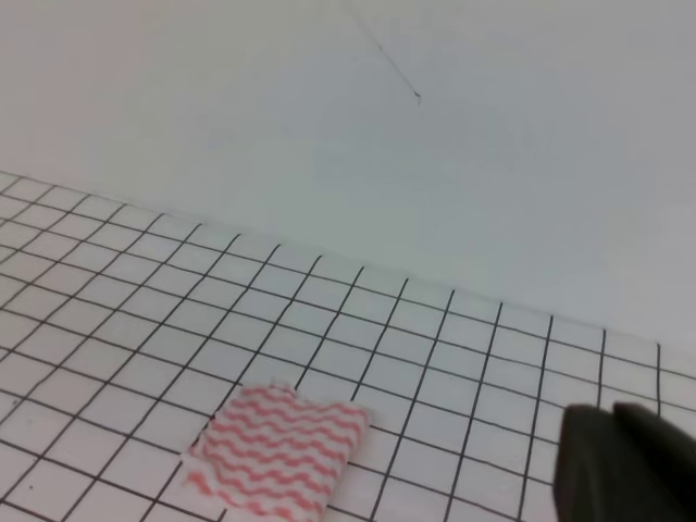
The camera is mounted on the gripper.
<question>How far is the surface at (419, 100) from where the picture was taken? Use cm.</question>
<answer>I'd estimate 51.0 cm.</answer>
<question>How distant is the surface at (451, 474) from the surface at (230, 257)? Use cm.</question>
<answer>I get 30.0 cm.</answer>
<question>How far does the surface at (230, 257) lie from the point of view of this shot? Use cm.</question>
<answer>Close to 64.3 cm.</answer>
<question>The surface at (409, 259) vs the surface at (425, 140), which is nearer the lens?</question>
<answer>That would be the surface at (425, 140).</answer>
<question>How far does the surface at (451, 474) lie from the point of view of this shot? Use cm.</question>
<answer>Estimated at 47.0 cm.</answer>
<question>What is the distance between the camera and the surface at (112, 46)? Use cm.</question>
<answer>58.6 cm from the camera.</answer>
